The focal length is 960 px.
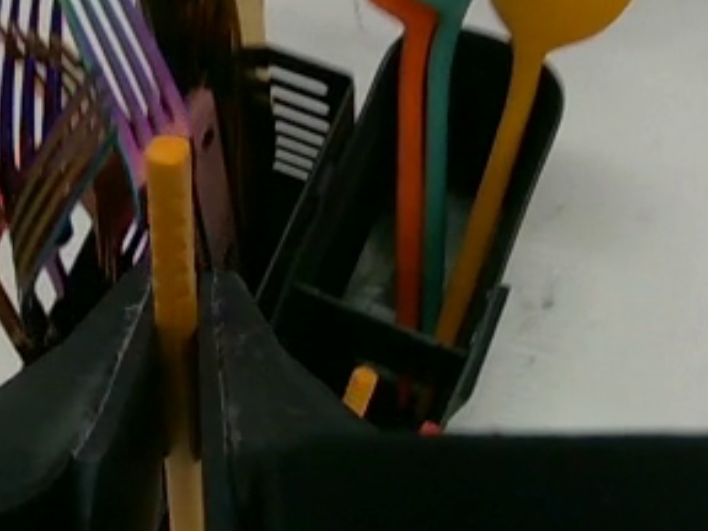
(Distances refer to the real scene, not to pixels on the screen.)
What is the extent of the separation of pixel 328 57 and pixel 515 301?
0.116m

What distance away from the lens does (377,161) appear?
11.25 inches

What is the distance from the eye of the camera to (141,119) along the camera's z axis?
0.598 feet

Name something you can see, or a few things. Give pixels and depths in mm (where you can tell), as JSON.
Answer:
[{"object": "black caddy", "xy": [424, 313]}, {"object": "slim orange utensil handle", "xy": [170, 220], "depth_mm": 104}]

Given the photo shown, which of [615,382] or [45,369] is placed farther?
[615,382]

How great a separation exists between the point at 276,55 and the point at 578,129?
6.25 inches

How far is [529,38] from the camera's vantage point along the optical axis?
251mm

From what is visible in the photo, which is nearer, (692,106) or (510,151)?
(510,151)

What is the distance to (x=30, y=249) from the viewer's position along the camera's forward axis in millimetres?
187

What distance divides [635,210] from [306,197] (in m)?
0.156

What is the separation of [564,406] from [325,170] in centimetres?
13.6

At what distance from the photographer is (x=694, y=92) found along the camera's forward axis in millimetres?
368

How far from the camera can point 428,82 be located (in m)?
0.269

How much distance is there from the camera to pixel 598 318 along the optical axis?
34.8 cm

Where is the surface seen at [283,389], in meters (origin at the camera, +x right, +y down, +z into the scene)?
(-0.007, 0.012, 0.094)

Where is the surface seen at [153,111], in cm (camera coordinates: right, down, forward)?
(-4.0, -3.1, 18.7)

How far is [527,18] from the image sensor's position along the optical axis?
0.249 meters

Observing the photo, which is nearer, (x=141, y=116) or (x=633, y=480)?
(x=633, y=480)
